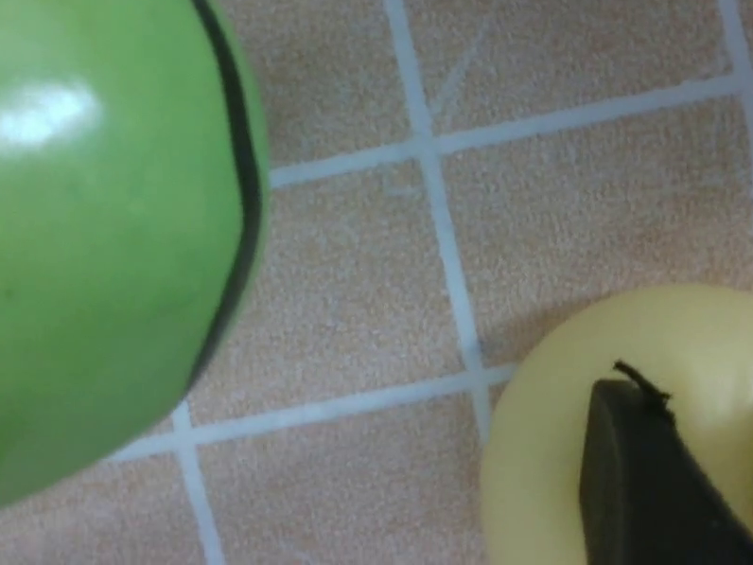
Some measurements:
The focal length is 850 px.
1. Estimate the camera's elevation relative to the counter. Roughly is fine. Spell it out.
thirteen centimetres
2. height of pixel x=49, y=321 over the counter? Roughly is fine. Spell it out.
six centimetres
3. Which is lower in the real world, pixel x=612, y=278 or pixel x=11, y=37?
pixel x=612, y=278
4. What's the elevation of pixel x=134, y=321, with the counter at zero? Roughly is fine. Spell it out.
six centimetres
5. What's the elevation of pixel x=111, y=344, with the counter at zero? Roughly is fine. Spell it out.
six centimetres
